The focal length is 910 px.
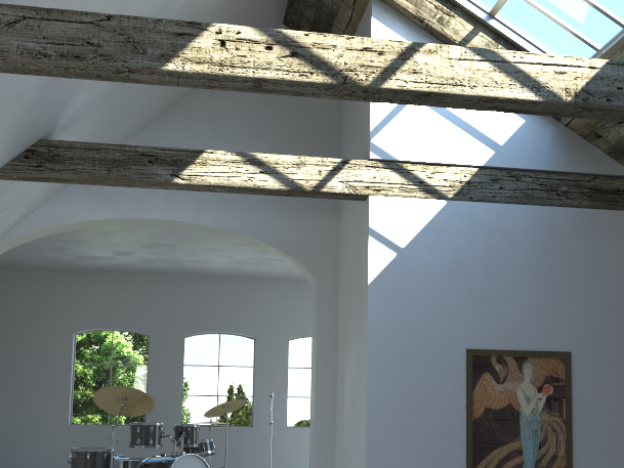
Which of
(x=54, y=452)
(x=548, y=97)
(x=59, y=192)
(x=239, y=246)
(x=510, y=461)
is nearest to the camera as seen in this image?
(x=548, y=97)

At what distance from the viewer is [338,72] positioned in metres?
4.09

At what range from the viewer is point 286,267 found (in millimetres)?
11480

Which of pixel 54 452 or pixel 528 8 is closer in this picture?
pixel 528 8

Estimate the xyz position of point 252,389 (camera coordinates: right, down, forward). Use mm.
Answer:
(-796, 2090, 12155)

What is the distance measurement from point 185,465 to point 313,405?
9.83ft

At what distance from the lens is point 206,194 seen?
7.21m

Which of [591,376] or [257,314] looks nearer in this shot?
[591,376]

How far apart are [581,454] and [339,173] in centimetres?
248

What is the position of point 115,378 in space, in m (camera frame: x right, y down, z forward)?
(-2.56, 1.89, 11.97)

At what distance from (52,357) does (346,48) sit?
8.79 meters

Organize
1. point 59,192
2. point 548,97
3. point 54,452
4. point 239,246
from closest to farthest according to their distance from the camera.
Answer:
point 548,97
point 59,192
point 239,246
point 54,452

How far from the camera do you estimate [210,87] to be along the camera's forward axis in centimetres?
418

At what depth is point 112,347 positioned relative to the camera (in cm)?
1202

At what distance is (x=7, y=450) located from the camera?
11.5 metres

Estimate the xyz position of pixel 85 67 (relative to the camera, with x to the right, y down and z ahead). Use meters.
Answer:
(-0.96, -0.70, 3.99)

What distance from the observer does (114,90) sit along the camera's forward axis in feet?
20.0

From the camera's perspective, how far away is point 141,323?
12037 millimetres

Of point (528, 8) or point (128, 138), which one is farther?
point (128, 138)

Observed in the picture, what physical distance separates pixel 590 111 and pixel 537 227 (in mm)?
1953

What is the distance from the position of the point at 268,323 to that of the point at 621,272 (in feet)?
22.0

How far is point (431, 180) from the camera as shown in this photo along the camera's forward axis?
6.14 meters

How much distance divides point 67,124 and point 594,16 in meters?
3.39
